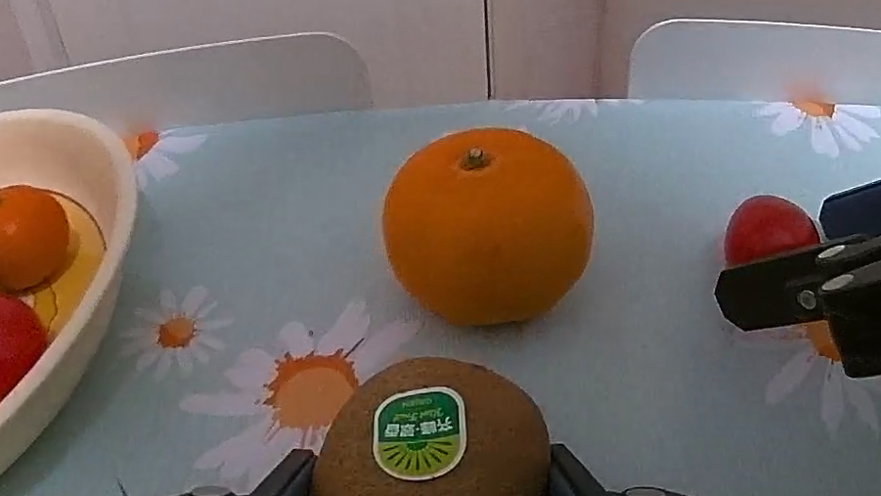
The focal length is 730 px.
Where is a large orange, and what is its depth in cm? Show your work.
Pixel: (489, 220)
Endpoints: (383, 236), (592, 215)
Span in the image = √((592 - 383)² + (236 - 215)²) = 210 px
Real span ≈ 5.7 cm
Depth = focal length · real span / span in the image = 730 · 5.7 / 210 = 19.8 cm
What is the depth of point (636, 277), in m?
0.22
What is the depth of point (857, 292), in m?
0.12
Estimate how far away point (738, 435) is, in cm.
17.6
